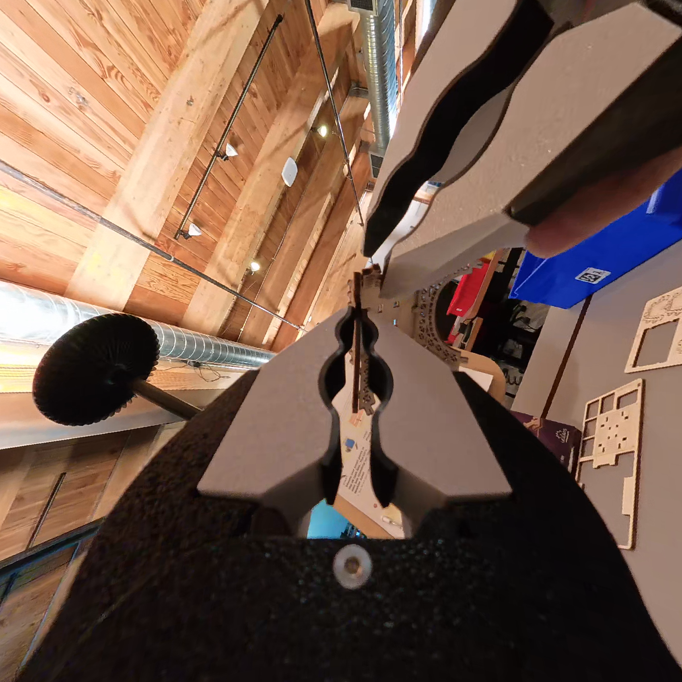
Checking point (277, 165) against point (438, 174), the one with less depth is point (438, 174).
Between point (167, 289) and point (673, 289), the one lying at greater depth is point (167, 289).
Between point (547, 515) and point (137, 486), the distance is eight centimetres.
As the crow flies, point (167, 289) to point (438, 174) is three hundred sixty-seven centimetres.
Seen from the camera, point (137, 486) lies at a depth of seven centimetres.
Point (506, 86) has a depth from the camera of ten centimetres.
